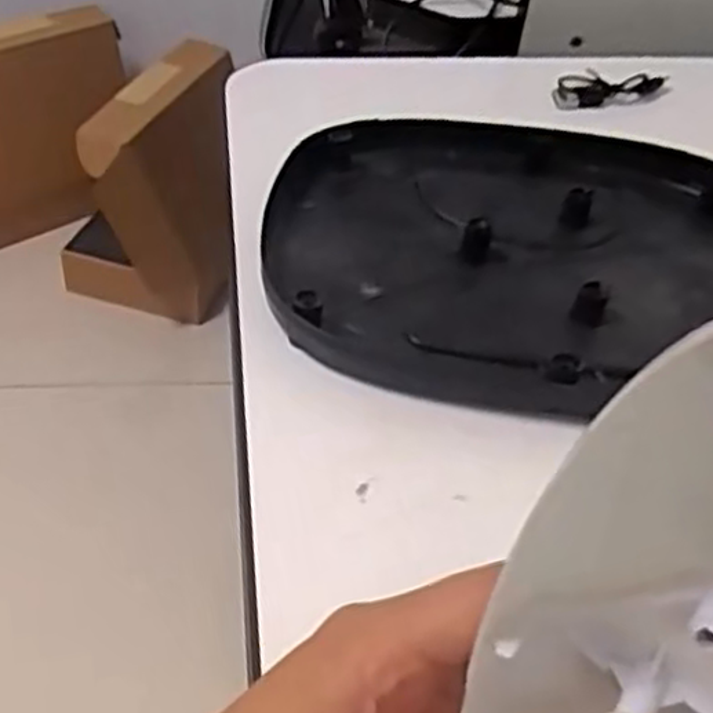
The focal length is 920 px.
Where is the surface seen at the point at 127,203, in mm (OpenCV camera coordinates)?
(-357, -238, 1406)

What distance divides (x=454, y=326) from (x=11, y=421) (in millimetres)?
1156

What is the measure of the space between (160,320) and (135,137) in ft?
0.952

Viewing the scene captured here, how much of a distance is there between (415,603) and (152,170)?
1.261 meters

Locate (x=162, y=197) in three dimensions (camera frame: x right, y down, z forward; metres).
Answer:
(-0.299, -0.243, 1.391)

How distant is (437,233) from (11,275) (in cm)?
125.8

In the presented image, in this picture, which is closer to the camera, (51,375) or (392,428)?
(392,428)

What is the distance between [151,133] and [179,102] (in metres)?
0.062

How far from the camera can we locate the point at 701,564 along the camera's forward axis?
0.177 m

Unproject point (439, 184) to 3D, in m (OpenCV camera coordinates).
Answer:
(0.038, -0.083, 0.459)

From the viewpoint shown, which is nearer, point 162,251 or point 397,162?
point 397,162

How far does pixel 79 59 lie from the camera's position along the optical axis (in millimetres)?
1468

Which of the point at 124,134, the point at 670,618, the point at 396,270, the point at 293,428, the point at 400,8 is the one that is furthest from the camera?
the point at 124,134

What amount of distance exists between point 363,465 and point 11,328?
1251 mm

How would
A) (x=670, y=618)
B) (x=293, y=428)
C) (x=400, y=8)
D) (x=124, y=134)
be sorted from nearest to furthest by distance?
(x=670, y=618)
(x=293, y=428)
(x=400, y=8)
(x=124, y=134)

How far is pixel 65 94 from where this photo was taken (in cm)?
143.7

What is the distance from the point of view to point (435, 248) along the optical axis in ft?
1.367

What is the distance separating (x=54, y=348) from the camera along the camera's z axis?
1.410m

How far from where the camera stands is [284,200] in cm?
42.6

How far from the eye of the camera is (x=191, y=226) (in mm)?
1402

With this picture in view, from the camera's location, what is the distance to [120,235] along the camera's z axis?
143.3 cm

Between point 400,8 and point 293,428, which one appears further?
point 400,8

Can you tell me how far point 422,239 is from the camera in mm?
421
